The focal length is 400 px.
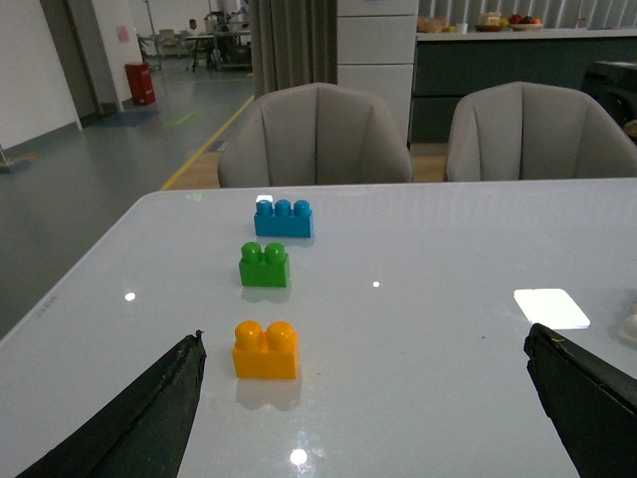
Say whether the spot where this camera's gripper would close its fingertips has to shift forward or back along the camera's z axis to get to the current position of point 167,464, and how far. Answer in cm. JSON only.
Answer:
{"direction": "back", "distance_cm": 2.1}

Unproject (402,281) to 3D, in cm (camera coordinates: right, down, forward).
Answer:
(12.0, 5.1, 56.4)

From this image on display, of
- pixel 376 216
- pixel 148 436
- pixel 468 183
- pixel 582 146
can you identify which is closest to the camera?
pixel 148 436

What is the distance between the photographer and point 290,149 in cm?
107.0

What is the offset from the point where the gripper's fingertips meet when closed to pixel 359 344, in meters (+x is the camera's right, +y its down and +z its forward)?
(0.039, 0.093, 0.358)

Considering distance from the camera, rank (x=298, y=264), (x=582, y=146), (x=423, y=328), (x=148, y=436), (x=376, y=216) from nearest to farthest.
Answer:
(x=148, y=436) < (x=423, y=328) < (x=298, y=264) < (x=376, y=216) < (x=582, y=146)

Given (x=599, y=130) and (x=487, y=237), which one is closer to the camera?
(x=487, y=237)

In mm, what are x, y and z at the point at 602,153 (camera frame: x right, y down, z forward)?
(708, -228, 981)

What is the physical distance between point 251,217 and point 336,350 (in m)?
0.380

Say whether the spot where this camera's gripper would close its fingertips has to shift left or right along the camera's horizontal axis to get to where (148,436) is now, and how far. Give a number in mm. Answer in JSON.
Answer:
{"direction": "left", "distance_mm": 41}

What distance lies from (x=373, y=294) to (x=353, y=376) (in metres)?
0.148

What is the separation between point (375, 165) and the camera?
1.009 meters

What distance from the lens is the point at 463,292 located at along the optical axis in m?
0.536

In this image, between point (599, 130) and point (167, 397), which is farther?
point (599, 130)

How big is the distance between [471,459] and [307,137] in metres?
0.881

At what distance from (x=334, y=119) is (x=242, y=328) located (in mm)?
773

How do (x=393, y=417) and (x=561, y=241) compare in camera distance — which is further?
(x=561, y=241)

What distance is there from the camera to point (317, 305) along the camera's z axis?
1.713 ft

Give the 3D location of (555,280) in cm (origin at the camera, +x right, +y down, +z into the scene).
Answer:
(33.4, 4.9, 55.5)

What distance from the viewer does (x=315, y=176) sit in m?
1.106

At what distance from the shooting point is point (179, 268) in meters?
0.611

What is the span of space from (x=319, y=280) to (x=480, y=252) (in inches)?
10.33

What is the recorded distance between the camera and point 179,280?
58.4cm

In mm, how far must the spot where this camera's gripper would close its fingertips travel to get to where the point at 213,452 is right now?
311

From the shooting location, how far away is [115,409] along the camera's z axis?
7.3 centimetres

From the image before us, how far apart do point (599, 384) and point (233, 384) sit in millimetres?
383

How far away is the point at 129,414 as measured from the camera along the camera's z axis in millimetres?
71
